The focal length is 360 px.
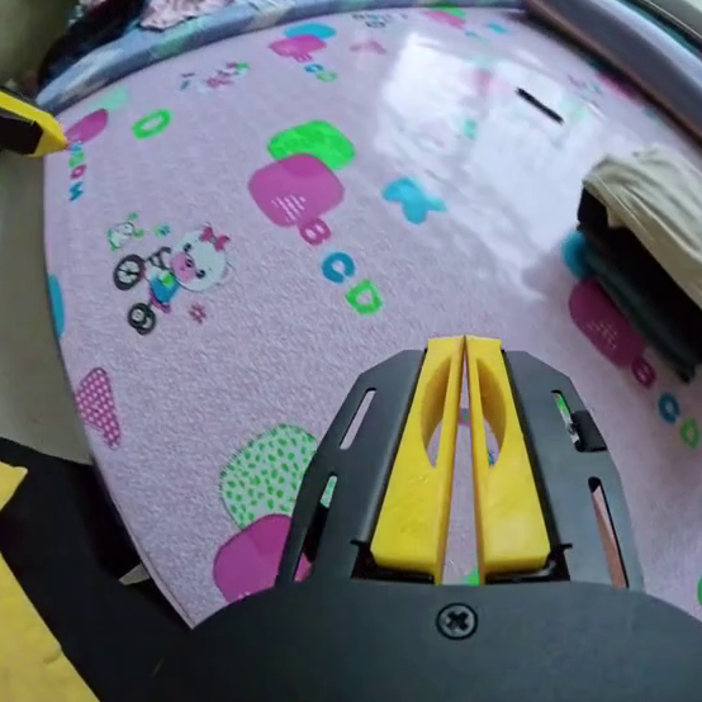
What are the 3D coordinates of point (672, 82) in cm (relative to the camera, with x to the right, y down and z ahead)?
(100.4, -94.3, 65.5)

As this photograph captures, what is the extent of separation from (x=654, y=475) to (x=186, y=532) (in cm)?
64.6

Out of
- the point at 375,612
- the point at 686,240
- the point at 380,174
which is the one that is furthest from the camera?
the point at 380,174

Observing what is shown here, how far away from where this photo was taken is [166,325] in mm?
484

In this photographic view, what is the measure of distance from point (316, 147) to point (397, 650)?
0.709 meters

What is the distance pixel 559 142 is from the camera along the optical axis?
0.645m

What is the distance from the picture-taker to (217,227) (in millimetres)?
543

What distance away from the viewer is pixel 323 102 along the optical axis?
672mm

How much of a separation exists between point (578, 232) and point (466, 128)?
32.9cm

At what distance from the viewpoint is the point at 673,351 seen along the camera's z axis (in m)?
0.417

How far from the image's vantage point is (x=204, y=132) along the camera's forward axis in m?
0.636

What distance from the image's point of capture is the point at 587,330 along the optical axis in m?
0.471

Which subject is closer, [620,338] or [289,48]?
[620,338]

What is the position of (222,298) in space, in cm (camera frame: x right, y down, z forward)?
(-18.3, -7.1, 49.8)

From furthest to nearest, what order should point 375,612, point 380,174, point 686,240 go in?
point 380,174
point 686,240
point 375,612

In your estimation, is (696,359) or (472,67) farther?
(472,67)

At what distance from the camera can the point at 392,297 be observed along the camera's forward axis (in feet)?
1.625

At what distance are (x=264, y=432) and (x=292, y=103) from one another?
662mm

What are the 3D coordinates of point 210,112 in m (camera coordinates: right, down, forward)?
(-0.333, -0.496, 0.664)

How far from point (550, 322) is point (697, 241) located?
266 millimetres

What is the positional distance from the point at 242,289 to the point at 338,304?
0.457ft

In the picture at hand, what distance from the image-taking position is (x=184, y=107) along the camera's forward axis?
68.2 centimetres

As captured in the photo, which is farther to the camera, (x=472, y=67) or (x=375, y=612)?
(x=472, y=67)
